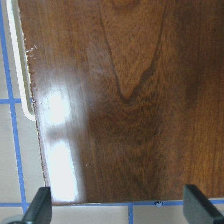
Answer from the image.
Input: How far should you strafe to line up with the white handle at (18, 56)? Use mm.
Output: About 116 mm to the left, I think.
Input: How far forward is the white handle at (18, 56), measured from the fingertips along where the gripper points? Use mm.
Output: About 129 mm along the axis.
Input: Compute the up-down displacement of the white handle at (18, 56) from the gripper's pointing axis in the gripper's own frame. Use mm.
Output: Nudge it 115 mm up.
